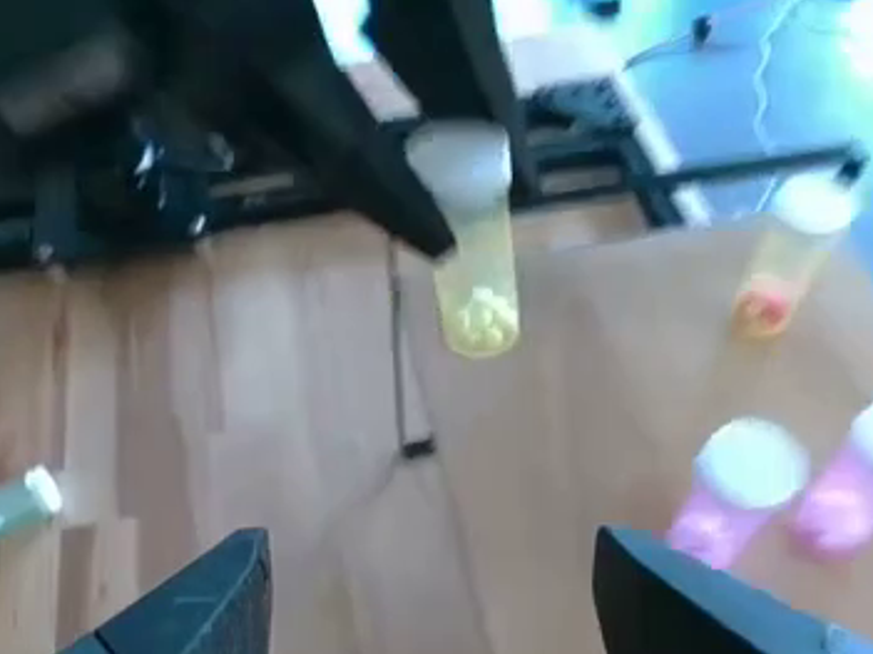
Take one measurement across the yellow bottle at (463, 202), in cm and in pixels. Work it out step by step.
True span ~ 6.1 cm
Edges: (455, 119), (478, 357)
Span in pixels = sqrt((478 - 455)**2 + (357 - 119)**2) = 239 px
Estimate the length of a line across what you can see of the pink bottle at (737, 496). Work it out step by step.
True span ~ 2.5 cm
Edges: (697, 460), (765, 521)
Span in pixels = sqrt((765 - 697)**2 + (521 - 460)**2) = 91 px
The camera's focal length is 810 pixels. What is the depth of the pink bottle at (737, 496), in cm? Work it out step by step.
Depth = focal length * true span / span in pixels = 810 * 2.5 / 91 = 22.3 cm
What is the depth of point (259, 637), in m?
0.096
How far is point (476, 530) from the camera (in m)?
0.286
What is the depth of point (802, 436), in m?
0.296
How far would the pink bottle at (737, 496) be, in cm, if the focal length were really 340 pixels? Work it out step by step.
Depth = focal length * true span / span in pixels = 340 * 2.5 / 91 = 9.3 cm
